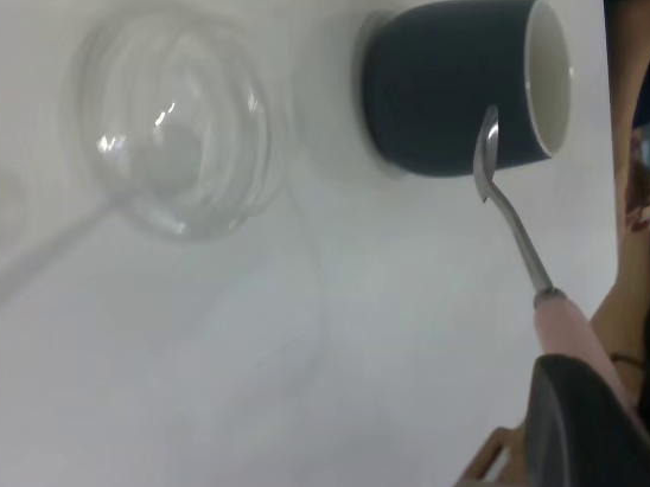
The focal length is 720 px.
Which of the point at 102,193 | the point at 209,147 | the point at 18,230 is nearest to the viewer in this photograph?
the point at 18,230

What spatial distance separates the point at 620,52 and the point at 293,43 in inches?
34.80

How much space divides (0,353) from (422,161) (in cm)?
23.5

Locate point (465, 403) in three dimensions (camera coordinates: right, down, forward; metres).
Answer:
(0.099, 0.113, 0.511)

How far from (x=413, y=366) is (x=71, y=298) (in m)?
0.251

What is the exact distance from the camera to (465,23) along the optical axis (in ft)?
1.164

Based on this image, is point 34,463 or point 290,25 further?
point 290,25

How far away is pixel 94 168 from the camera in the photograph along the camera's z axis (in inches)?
9.70

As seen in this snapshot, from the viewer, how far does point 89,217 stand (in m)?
0.245

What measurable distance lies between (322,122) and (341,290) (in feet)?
0.283

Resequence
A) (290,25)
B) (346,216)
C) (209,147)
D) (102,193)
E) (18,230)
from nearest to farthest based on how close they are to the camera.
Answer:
(18,230) < (102,193) < (209,147) < (290,25) < (346,216)

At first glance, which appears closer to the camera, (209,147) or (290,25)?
(209,147)

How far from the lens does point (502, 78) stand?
33.8 centimetres

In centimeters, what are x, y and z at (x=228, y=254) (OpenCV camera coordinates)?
(-4.0, 0.4, 30.2)

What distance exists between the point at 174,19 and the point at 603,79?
2.246 feet

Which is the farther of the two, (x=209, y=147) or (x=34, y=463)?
(x=209, y=147)

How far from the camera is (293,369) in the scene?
34.1 centimetres

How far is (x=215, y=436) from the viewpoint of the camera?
0.975 ft

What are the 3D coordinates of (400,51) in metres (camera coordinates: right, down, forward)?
(0.038, -0.098, 0.370)

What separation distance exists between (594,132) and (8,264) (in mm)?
727

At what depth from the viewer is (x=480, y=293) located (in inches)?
20.98

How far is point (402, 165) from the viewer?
0.402 m

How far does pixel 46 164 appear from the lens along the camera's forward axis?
23.2 centimetres
